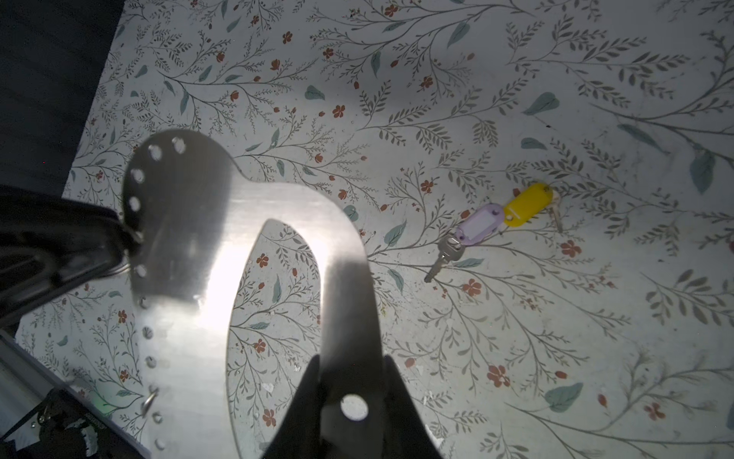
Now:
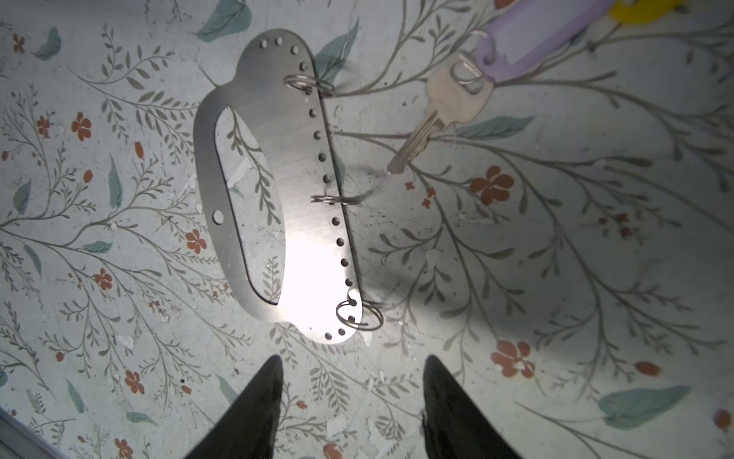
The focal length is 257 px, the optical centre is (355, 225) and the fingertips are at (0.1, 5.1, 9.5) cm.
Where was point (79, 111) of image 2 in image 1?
[262, 253]
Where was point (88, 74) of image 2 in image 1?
[271, 236]
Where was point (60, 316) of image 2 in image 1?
[223, 373]
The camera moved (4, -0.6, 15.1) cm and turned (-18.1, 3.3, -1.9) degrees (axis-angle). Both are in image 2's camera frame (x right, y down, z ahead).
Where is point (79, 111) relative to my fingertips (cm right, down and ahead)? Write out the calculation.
Match in image 1: (262, 253)
Lens distortion: small
Corrected for the turn = (262, 253) rotated by (18.1, -3.3, 1.9) degrees = (243, 167)
Parallax in x = 243 − 79 = 164 px
Pixels from centre = 243 − 355 = -112 px
Depth = (focal length × move right − pixels from centre × move ahead) / parallax = (257 × 4 − (-112) × 15.1) / 164 = (1028 − (-1691.2)) / 164 = 2719.2 / 164 = 16.6 cm
Right of the camera ≈ -17.9 cm
Down from the camera ≈ -6.9 cm
From the fingertips = (right, down, depth) − fingertips = (-17.9, -6.9, 16.6) − (0.1, 5.1, 9.5) = (-18.0, -12.0, 7.1) cm
Would closing now pinch that exact spot? no
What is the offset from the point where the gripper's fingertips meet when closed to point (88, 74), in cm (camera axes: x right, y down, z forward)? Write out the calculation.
Match in image 1: (271, 236)
Lens distortion: small
Corrected for the turn = (271, 236) rotated by (18.1, -3.3, 1.9) degrees = (252, 149)
Parallax in x = 252 − 88 = 164 px
Pixels from centre = 252 − 355 = -103 px
Depth = (focal length × move right − pixels from centre × move ahead) / parallax = (257 × 4 − (-103) × 15.1) / 164 = (1028 − (-1555.3)) / 164 = 2583.3 / 164 = 15.8 cm
Right of the camera ≈ -16.5 cm
Down from the camera ≈ -8.7 cm
From the fingertips = (right, down, depth) − fingertips = (-16.5, -8.7, 15.8) − (0.1, 5.1, 9.5) = (-16.6, -13.8, 6.3) cm
Would closing now pinch that exact spot? no
